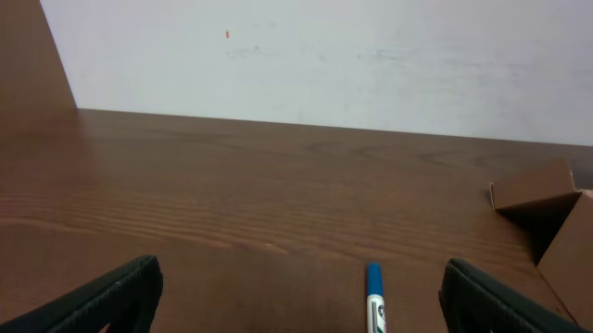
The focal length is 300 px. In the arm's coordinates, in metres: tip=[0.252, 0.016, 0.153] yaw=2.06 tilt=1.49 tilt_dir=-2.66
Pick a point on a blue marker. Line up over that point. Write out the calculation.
Blue marker: pixel (375, 303)
Spot straight below the gripper: below the image
Error right in the image ≈ 0.073 m
Error up in the image ≈ 0.097 m
Image right, in the arm's axes = (cos(yaw), sin(yaw)) = (cos(2.06), sin(2.06)) = (-0.470, 0.883)
Image up, in the arm's axes = (-sin(yaw), cos(yaw)) = (-0.883, -0.470)
Move = error right × image right + error up × image up = 0.073 × (-0.470, 0.883) + 0.097 × (-0.883, -0.470) = (-0.120, 0.019) m
Target = tip + move = (0.252, 0.016) + (-0.120, 0.019) = (0.132, 0.035) m
Distance to move = √((-0.120)² + 0.019²) = 0.121 m
Lined up before moving (within 0.02 m)? 0.121 ≥ 0.02, so no
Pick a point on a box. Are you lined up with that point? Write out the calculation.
Box: pixel (538, 197)
Spot straight below the gripper: below the image
Error right in the image ≈ 0.266 m
Error up in the image ≈ 0.195 m
Image right, in the arm's axes = (cos(yaw), sin(yaw)) = (cos(2.06), sin(2.06)) = (-0.470, 0.883)
Image up, in the arm's axes = (-sin(yaw), cos(yaw)) = (-0.883, -0.470)
Move = error right × image right + error up × image up = 0.266 × (-0.470, 0.883) + 0.195 × (-0.883, -0.470) = (-0.297, 0.143) m
Target = tip + move = (0.252, 0.016) + (-0.297, 0.143) = (-0.045, 0.159) m
Distance to move = √((-0.297)² + 0.143²) = 0.330 m
Lined up (within 0.02 m)? 0.330 ≥ 0.02, so no
